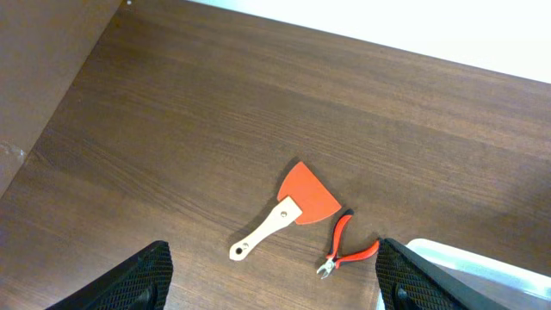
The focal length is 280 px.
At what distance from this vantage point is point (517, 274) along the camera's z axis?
329 mm

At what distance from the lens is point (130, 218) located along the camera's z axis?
46.8 cm

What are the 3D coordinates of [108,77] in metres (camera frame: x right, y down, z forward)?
(-0.339, -0.157, 0.557)

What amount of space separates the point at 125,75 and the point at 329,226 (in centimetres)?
48.8

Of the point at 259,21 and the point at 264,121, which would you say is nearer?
the point at 264,121

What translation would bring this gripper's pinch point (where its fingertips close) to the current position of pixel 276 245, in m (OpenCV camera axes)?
(0.001, 0.108, 0.345)

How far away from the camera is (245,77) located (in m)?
0.538

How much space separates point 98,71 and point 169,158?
0.253 m

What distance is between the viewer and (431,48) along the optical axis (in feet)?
1.689

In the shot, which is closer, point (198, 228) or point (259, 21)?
point (198, 228)

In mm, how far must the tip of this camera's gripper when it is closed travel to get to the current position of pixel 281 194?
360

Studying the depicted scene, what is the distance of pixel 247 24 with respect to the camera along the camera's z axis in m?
0.577

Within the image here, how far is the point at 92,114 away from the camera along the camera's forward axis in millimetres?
533

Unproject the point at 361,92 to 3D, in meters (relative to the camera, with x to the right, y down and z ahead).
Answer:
(0.155, -0.117, 0.513)

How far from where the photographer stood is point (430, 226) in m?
0.435

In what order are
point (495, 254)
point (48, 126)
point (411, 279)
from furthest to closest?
point (48, 126) → point (495, 254) → point (411, 279)

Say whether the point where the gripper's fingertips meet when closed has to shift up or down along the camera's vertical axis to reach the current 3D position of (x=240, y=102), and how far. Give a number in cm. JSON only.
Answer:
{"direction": "up", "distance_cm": 13.3}

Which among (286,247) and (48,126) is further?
(48,126)

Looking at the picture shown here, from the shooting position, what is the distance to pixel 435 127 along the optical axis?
0.484 m

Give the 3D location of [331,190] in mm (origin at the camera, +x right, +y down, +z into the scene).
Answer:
(89, 57, 462)

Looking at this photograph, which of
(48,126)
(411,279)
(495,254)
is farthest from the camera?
(48,126)

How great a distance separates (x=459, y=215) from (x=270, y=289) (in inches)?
12.47

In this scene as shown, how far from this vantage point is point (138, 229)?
1.512 feet

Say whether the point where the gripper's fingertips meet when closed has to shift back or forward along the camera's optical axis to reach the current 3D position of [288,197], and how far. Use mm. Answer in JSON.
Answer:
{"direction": "forward", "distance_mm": 352}

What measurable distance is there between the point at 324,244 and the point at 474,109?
35.7cm

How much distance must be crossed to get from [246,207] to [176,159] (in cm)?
15.4

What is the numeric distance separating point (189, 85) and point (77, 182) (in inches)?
10.42
